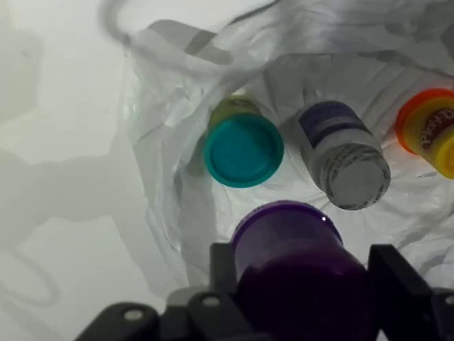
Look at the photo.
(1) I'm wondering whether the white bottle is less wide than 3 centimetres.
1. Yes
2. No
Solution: 2
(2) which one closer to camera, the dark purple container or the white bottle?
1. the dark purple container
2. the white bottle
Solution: 1
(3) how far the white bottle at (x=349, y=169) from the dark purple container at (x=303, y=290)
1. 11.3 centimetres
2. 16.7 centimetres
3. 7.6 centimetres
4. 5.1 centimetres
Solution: 2
